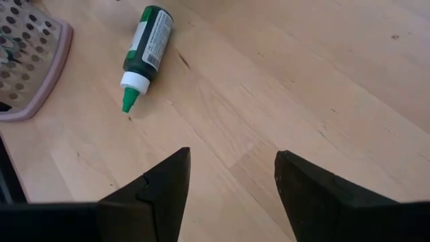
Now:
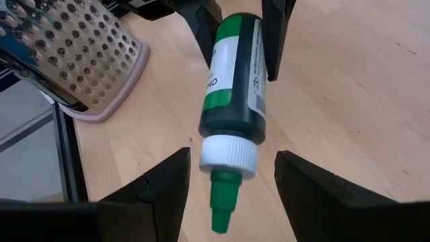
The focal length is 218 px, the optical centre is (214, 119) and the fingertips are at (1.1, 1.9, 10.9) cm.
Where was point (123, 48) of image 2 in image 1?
[35, 29]
